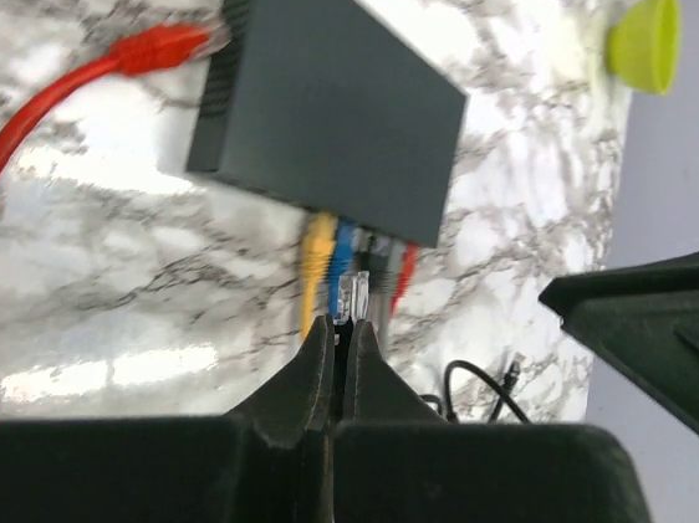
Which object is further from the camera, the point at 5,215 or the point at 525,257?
the point at 525,257

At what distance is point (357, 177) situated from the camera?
241mm

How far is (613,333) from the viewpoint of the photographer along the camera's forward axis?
0.523 ft

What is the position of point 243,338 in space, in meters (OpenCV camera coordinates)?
(-0.051, 0.037, 0.235)

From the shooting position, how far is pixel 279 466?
0.144ft

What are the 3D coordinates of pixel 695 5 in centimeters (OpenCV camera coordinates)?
(47.0, -34.8, 64.0)

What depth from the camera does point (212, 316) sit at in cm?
22.1

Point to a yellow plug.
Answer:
(321, 239)

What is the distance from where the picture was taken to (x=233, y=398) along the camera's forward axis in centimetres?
23.5

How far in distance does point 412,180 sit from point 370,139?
4.2 centimetres

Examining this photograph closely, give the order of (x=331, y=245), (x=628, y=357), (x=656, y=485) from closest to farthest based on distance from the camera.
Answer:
(x=628, y=357)
(x=331, y=245)
(x=656, y=485)

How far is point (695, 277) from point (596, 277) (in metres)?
0.04

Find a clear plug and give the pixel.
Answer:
[361, 295]

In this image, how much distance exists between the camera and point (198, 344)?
21.8 centimetres

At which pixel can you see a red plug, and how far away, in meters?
(403, 280), 0.298 meters

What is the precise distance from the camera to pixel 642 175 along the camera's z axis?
67.6 cm

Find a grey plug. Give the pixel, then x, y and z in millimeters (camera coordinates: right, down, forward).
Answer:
(377, 255), at (16, -3, 271)

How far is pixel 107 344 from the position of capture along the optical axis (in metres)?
0.19

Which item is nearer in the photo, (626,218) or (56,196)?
(56,196)

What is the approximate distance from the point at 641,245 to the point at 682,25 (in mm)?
306

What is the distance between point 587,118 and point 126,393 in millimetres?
540
